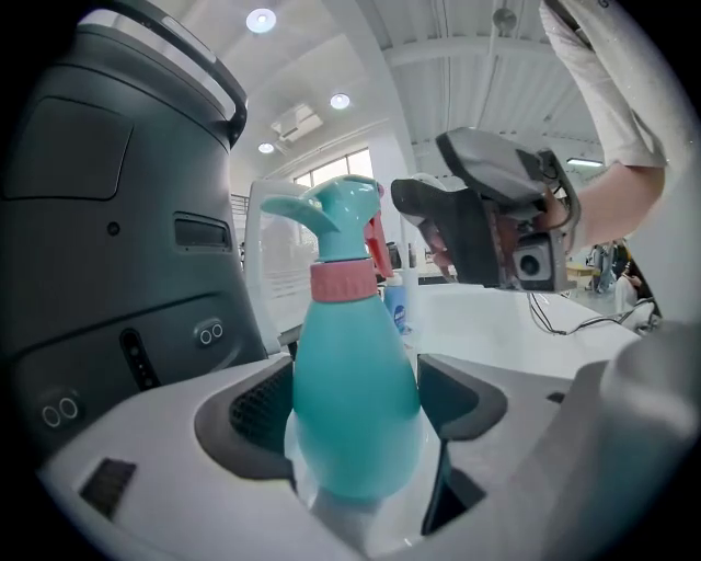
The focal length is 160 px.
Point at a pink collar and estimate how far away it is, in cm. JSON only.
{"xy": [342, 282], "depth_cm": 8.1}
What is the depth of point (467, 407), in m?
0.056
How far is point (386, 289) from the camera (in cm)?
27.9
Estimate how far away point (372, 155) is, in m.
4.180
